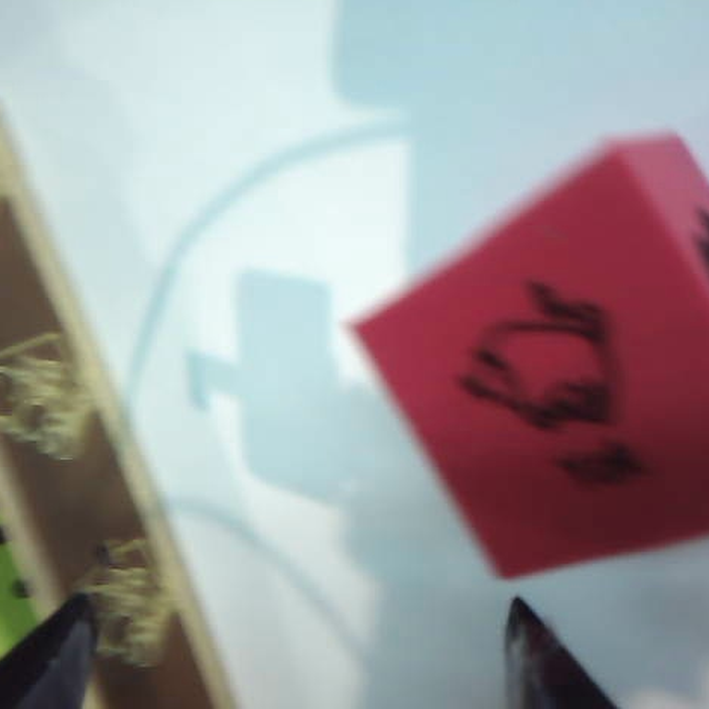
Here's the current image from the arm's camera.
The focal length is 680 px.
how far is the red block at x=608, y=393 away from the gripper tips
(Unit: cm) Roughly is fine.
Something like 5 cm.
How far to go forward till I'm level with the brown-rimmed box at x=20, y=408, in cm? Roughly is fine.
11 cm in the pointing direction.
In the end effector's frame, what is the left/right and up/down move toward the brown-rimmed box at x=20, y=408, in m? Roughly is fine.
The gripper should go 0.10 m to the left and 0.04 m down.
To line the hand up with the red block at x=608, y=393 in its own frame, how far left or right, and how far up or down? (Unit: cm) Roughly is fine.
The sideways and vertical offset from the gripper's axis to the red block at x=608, y=393 is 4 cm to the right and 3 cm up.
